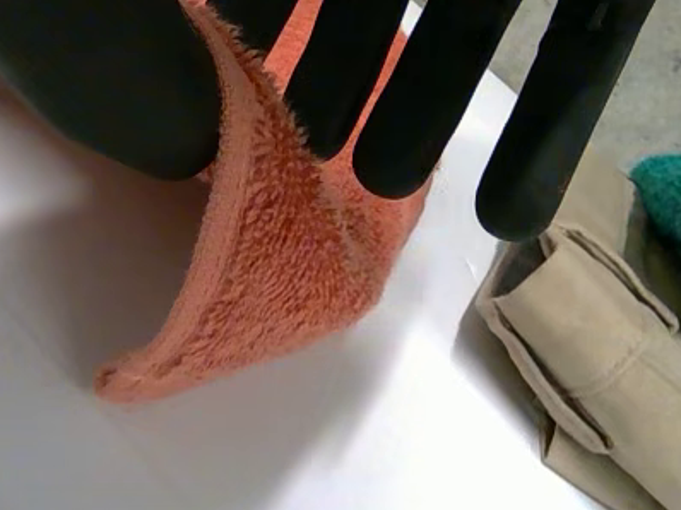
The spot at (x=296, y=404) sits 16.8 cm from the camera.
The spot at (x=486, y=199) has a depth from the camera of 12.6 cm.
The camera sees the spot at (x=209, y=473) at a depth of 14.4 cm.
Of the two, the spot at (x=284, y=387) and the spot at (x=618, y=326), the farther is the spot at (x=618, y=326).
